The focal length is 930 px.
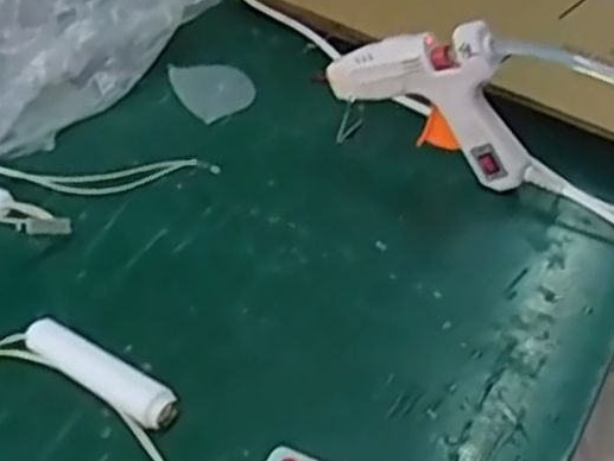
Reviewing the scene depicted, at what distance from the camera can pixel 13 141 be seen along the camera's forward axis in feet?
2.09

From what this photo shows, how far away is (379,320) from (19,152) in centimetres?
27.8

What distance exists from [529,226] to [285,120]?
191 millimetres

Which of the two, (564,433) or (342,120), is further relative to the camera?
(342,120)

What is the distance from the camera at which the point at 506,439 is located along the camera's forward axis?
452mm

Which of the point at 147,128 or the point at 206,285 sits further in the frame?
the point at 147,128

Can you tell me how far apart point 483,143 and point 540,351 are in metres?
0.15

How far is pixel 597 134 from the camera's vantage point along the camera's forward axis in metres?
0.63

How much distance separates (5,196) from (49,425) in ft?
0.58

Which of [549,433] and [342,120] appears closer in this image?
[549,433]

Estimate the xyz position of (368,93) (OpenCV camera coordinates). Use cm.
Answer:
(4.1, -9.2, 61.9)

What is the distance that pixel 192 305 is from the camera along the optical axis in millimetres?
520

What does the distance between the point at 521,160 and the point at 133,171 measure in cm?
25.4

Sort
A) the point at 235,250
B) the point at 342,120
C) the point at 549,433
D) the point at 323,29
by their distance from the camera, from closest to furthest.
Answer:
the point at 549,433, the point at 235,250, the point at 342,120, the point at 323,29

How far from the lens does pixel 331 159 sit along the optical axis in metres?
0.63

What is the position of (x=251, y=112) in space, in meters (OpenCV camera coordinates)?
(-0.040, -0.086, 0.677)

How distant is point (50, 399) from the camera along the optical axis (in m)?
0.47

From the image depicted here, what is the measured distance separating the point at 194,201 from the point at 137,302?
0.10 meters

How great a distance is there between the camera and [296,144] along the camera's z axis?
643 millimetres

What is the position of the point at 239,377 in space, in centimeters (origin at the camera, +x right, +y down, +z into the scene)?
(-3.4, 7.4, 47.9)

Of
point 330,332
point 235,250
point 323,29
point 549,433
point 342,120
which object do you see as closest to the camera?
point 549,433

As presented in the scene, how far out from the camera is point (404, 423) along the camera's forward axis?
46.0 centimetres

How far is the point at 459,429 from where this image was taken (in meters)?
0.46
